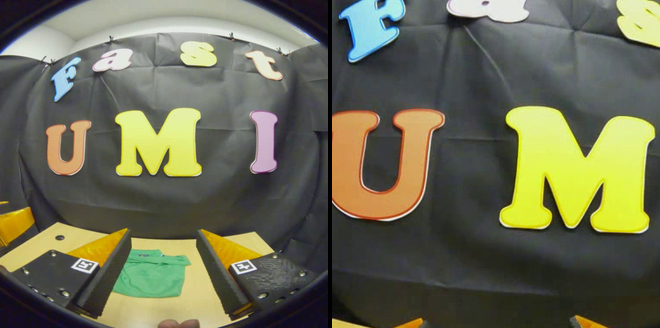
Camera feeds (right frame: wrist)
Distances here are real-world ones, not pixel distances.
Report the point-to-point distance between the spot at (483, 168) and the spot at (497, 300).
about 32.8cm
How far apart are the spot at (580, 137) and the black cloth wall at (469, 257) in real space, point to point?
about 37.7cm
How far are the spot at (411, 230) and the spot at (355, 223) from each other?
about 13.7cm
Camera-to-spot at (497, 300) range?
about 53.0cm
